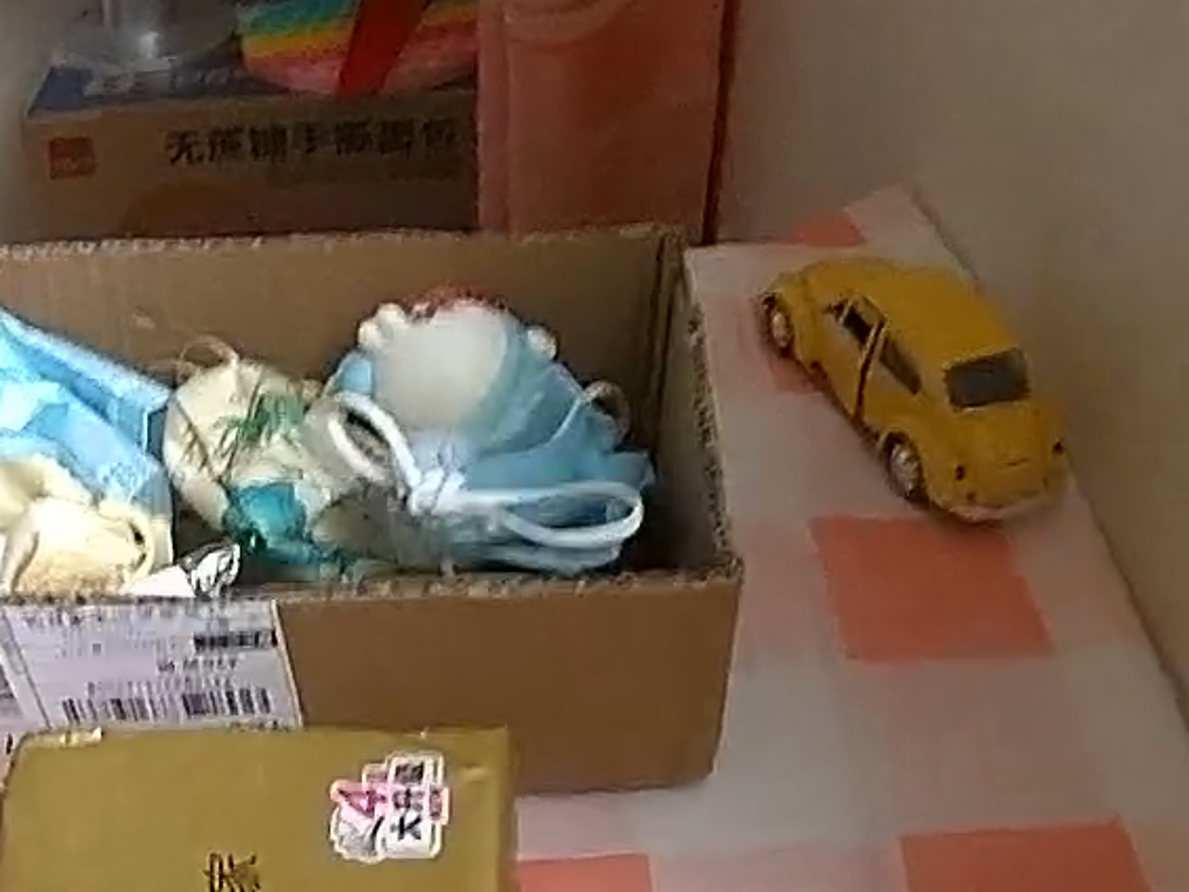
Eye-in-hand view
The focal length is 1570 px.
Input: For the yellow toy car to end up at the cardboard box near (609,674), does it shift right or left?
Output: Left
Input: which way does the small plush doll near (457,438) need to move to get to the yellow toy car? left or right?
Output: Right
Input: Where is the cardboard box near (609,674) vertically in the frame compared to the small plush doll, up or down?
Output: Down
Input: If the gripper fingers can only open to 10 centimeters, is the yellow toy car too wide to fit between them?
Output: No
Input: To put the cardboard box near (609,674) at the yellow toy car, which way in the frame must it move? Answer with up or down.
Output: Up
